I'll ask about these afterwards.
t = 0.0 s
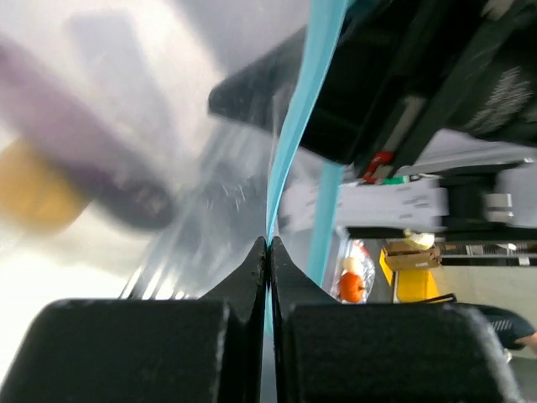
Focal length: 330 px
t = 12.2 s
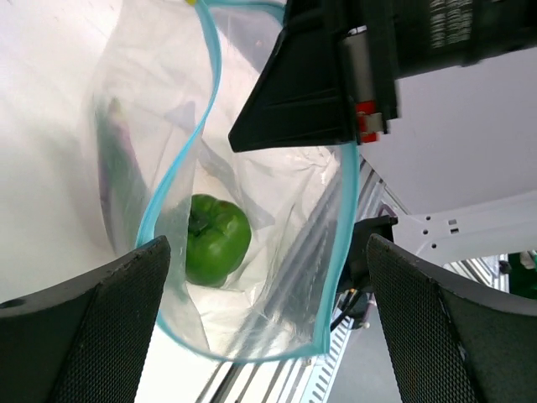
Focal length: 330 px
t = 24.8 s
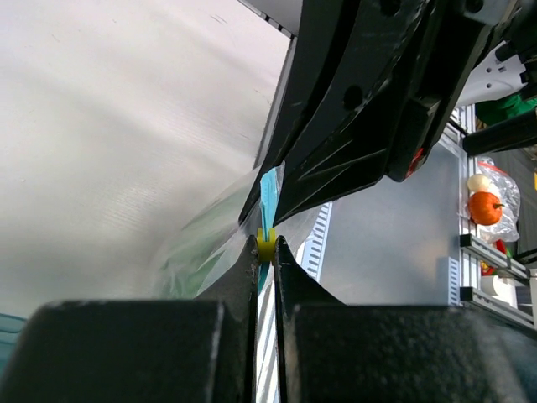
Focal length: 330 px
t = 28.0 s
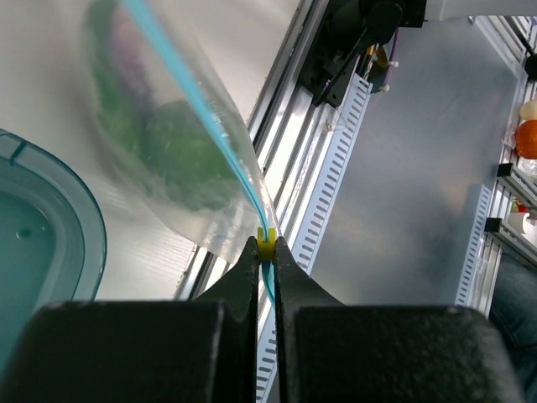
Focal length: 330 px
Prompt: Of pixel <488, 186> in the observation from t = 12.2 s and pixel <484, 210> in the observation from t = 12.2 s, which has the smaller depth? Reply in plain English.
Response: Pixel <488, 186> in the observation from t = 12.2 s and pixel <484, 210> in the observation from t = 12.2 s differ in depth, and the closer of them is pixel <484, 210> in the observation from t = 12.2 s.

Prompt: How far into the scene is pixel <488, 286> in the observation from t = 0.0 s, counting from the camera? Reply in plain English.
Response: The photo places pixel <488, 286> in the observation from t = 0.0 s at a depth of 12.6 ft.

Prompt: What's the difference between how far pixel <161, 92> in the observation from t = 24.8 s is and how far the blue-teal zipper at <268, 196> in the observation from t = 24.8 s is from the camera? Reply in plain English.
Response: Pixel <161, 92> in the observation from t = 24.8 s is farther from the camera than the blue-teal zipper at <268, 196> in the observation from t = 24.8 s by 1.0 ft.

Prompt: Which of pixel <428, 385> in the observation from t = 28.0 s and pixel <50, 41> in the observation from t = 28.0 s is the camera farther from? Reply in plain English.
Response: Of the pair pixel <428, 385> in the observation from t = 28.0 s and pixel <50, 41> in the observation from t = 28.0 s, the one farther out is pixel <50, 41> in the observation from t = 28.0 s.

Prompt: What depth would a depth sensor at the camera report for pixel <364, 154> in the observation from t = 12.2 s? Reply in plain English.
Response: The scene depth at pixel <364, 154> in the observation from t = 12.2 s is 2.3 ft.

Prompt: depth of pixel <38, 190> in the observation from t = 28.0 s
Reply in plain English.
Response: Pixel <38, 190> in the observation from t = 28.0 s is at a depth of 0.8 ft.

